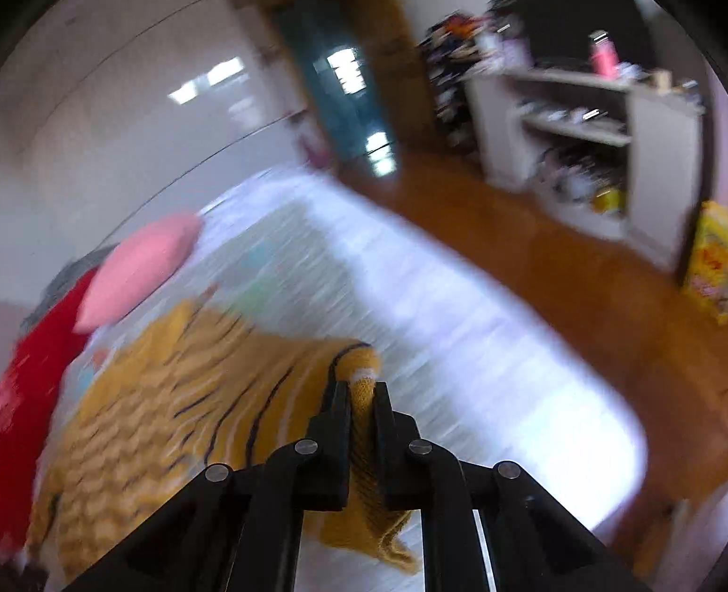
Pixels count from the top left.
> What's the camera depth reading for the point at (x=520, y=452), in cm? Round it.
That's 15cm.
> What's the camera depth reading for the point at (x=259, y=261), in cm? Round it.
That's 46cm.
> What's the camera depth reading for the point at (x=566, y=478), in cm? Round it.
That's 13cm.
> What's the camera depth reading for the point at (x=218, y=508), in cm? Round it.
That's 5cm.
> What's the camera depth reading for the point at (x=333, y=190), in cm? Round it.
That's 65cm.
